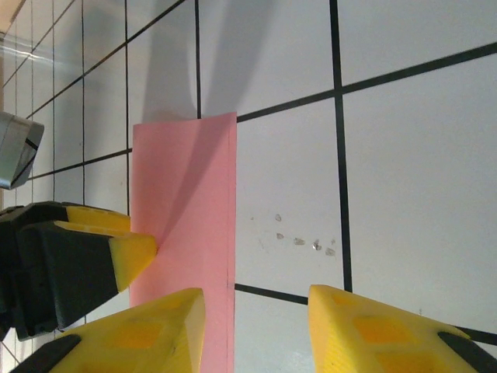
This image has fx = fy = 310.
Operator: Estimate how far from the lens the paper at 182,202 is.
Robot: 219 millimeters
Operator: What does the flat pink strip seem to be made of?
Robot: paper or thin card
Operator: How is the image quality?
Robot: slightly soft and grainy
Operator: lateral delta fingertips to the paper at 182,202
Robot: 49 millimeters to the left
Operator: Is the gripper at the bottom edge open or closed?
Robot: open, fingers apart
